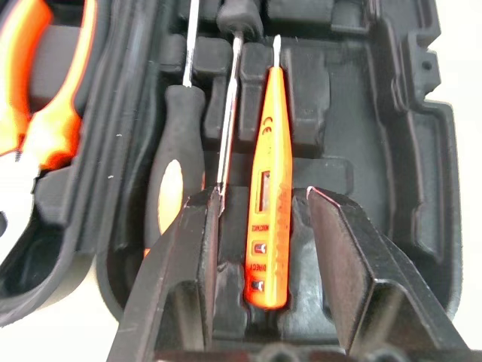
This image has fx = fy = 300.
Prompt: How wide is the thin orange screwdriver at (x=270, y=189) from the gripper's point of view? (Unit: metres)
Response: 0.017 m or so.

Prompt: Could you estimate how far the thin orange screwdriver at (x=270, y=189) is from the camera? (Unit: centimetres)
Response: Approximately 12.1 cm.

